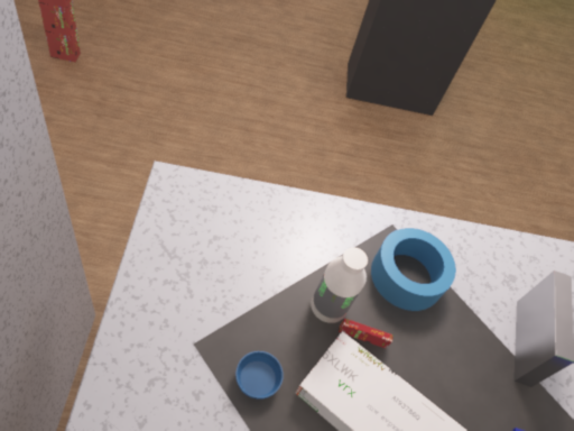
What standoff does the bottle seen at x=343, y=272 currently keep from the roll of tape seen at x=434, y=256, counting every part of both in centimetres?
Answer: 5.4
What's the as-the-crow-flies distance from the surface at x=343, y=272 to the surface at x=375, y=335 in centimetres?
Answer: 11.6
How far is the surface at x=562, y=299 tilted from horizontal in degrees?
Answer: 0
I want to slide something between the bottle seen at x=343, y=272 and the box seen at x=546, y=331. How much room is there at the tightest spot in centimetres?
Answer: 24.5
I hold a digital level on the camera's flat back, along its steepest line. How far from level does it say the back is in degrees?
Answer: 37
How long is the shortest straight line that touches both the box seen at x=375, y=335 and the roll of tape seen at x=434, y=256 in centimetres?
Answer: 5.9
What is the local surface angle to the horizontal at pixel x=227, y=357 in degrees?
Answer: 0
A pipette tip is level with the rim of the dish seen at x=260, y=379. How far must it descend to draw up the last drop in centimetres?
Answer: 1.7
